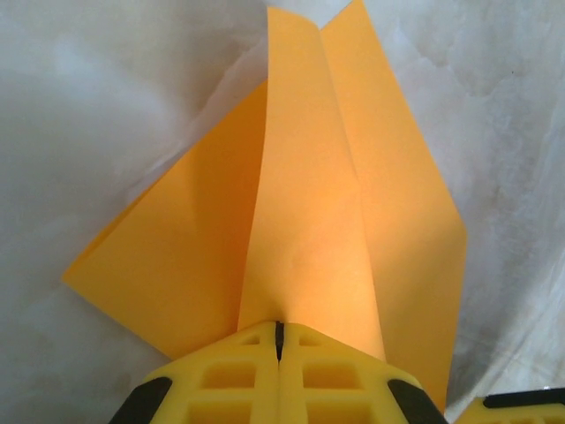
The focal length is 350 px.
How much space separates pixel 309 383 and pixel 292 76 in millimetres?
68

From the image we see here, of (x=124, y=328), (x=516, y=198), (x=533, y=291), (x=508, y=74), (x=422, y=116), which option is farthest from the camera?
(x=533, y=291)

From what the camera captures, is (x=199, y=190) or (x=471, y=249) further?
(x=471, y=249)

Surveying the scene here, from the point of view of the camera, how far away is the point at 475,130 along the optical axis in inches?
5.37

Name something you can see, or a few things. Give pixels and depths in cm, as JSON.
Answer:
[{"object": "paper", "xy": [300, 221], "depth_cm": 8.8}]

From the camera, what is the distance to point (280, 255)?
3.43 inches

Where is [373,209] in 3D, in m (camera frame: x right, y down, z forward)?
(0.030, -0.002, 0.108)

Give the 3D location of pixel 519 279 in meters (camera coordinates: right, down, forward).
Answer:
(0.134, 0.036, 0.190)

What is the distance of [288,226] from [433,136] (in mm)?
70

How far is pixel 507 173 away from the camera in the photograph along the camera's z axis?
158 mm

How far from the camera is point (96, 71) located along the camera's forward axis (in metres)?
0.06

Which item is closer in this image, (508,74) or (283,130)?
(283,130)

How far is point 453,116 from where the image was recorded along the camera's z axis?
12.6 centimetres

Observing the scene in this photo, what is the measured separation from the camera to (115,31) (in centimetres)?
6.2

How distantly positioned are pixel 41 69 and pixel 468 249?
0.521 feet

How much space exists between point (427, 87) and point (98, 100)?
10.0cm

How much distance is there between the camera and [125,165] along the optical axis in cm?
6.7

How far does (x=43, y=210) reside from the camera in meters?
0.06
